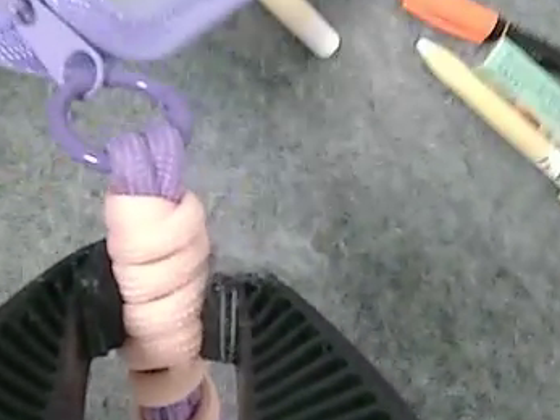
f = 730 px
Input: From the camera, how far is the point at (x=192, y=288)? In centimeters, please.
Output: 12.3 centimeters.
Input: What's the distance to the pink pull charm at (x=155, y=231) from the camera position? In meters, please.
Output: 0.117 meters.
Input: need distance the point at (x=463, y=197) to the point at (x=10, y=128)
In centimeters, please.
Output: 18.2 centimeters.
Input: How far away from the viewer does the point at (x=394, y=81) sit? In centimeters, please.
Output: 30.1 centimeters.
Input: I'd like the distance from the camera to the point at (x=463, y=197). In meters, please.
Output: 0.306 meters.
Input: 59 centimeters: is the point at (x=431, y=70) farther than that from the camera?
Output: Nope.
